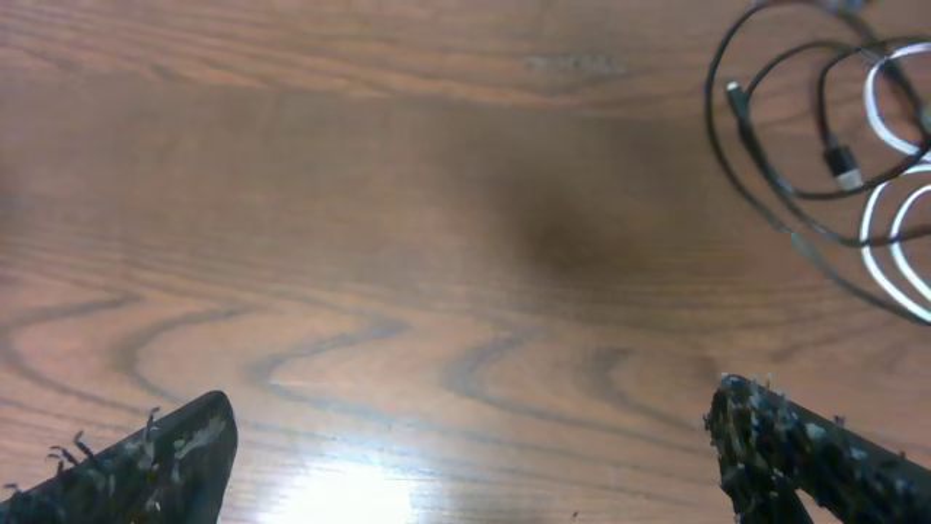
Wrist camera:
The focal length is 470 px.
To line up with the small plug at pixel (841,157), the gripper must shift right.
